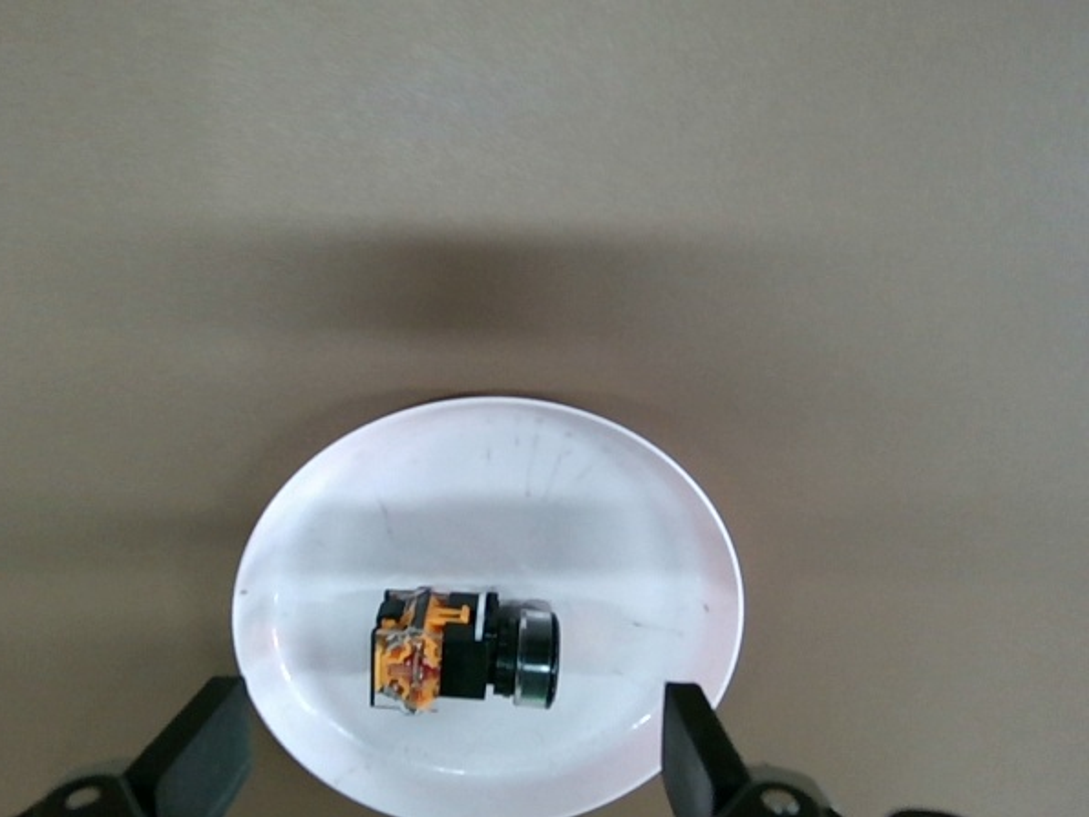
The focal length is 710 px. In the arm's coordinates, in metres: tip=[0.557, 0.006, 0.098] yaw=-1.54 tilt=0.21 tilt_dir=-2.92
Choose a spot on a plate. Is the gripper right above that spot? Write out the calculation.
Plate: at (518, 498)
Going straight down, the gripper lands at: (465, 518)
Error right in the image ≈ 0.019 m
Error up in the image ≈ 0.007 m
Image right, in the arm's axes = (cos(yaw), sin(yaw)) = (cos(-1.54), sin(-1.54)) = (0.031, -1.000)
Image up, in the arm's axes = (-sin(yaw), cos(yaw)) = (1.000, 0.031)
Move = error right × image right + error up × image up = 0.019 × (0.031, -1.000) + 0.007 × (1.000, 0.031) = (0.008, -0.019) m
Goal = tip + move = (0.557, 0.006) + (0.008, -0.019) = (0.565, -0.013) m
Distance to move = √(0.008² + (-0.019)²) = 0.021 m
Lined up (within 0.02 m)? 0.021 ≥ 0.02, so no
